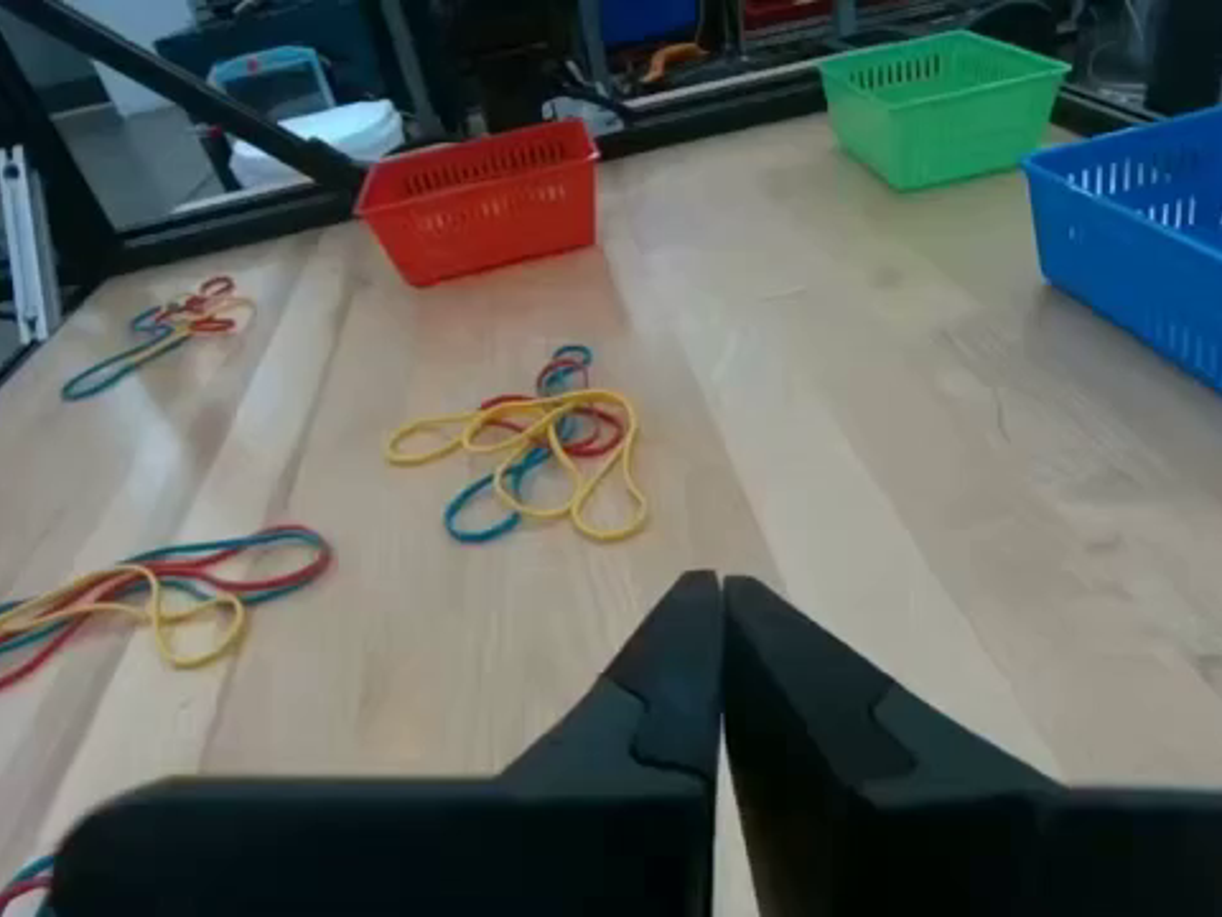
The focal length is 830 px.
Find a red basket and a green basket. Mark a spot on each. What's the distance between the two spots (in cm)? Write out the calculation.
Red basket: pixel (477, 205), depth: about 49.4 cm
Green basket: pixel (940, 100), depth: about 47.2 cm
Gap across the image: about 27.6 cm
Depth gap = 49.4 - 47.2 = 2.2 cm
Straight-line distance = sqrt(gap across the image^2 + depth gap^2) = sqrt(27.6^2 + 2.2^2) = 27.7 cm
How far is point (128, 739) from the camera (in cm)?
26.3
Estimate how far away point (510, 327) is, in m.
0.46
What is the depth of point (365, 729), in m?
0.25
